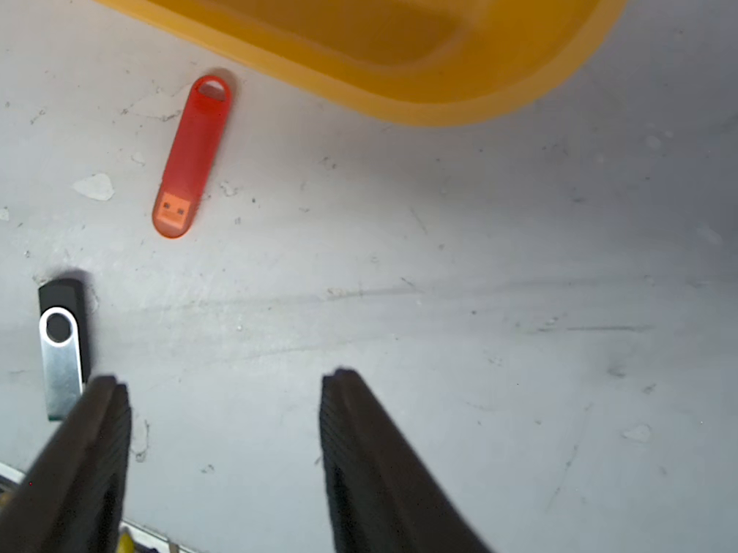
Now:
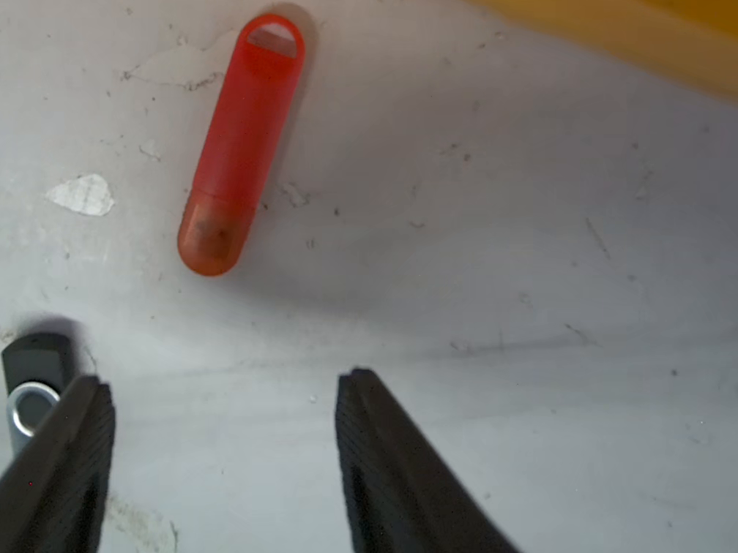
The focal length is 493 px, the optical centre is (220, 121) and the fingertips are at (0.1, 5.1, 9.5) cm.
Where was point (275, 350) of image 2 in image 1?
[215, 293]
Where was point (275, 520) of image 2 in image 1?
[214, 416]
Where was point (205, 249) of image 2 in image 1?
[169, 221]
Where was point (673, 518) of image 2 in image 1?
[481, 418]
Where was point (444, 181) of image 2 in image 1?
[320, 181]
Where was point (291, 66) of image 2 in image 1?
[224, 107]
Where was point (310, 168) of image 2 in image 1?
[237, 171]
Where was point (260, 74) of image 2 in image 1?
[205, 113]
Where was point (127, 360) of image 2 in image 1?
[118, 299]
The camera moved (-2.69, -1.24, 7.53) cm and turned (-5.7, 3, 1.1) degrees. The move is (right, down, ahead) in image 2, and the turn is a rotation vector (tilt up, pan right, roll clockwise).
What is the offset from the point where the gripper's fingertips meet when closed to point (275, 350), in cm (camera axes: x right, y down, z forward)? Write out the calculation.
Match in image 1: (215, 293)
Lens distortion: small
Corrected for the turn = (215, 293) rotated by (5.7, -3, -1.1) degrees = (192, 240)
Shift in y = 240 - 350 = -110 px
Pixels from centre = 240 - 121 = 119 px
Depth = (focal length * move down - pixels from centre * move ahead) / shift = (493 * (-1.24) - 119 * 7.53) / (-110) = (-611.32 - 896.07) / (-110) = -1507.39 / (-110) = 13.7 cm
Right of the camera ≈ 1.5 cm
Down from the camera ≈ 5.9 cm
From the fingertips = (right, down, depth) - fingertips = (1.5, 5.9, 13.7) - (0.1, 5.1, 9.5) = (1.4, 0.8, 4.2) cm
Between the fingers? no
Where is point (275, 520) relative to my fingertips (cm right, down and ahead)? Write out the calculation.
Match in image 1: (214, 416)
Lens distortion: small
Corrected for the turn = (214, 416) rotated by (5.7, -3, -1.1) degrees = (194, 354)
Shift in y = 354 - 520 = -166 px
Pixels from centre = 354 - 121 = 233 px
Depth = (focal length * move down - pixels from centre * move ahead) / shift = (493 * (-1.24) - 233 * 7.53) / (-166) = (-611.32 - 1754.49) / (-166) = -2365.81 / (-166) = 14.3 cm
Right of the camera ≈ 1.6 cm
Down from the camera ≈ 10.8 cm
From the fingertips = (right, down, depth) - fingertips = (1.6, 10.8, 14.3) - (0.1, 5.1, 9.5) = (1.5, 5.7, 4.8) cm
Between the fingers? no
